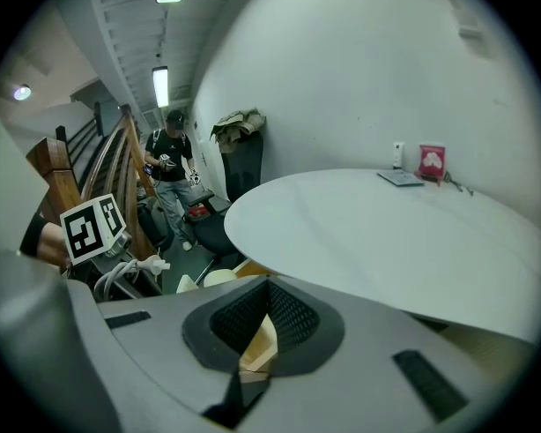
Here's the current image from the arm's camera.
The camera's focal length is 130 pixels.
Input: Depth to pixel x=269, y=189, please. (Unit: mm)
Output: Roughly 476 mm.
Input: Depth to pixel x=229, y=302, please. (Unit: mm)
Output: Roughly 70 mm.
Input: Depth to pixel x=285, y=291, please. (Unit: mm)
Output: Roughly 85 mm.
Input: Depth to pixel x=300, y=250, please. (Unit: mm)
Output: Roughly 194 mm.
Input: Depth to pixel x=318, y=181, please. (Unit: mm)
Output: Roughly 457 mm.
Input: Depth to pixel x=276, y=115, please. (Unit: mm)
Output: Roughly 743 mm.
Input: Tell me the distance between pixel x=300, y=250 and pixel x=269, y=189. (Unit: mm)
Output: Roughly 322 mm.
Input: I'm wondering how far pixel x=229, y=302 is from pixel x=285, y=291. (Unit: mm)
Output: Roughly 38 mm.
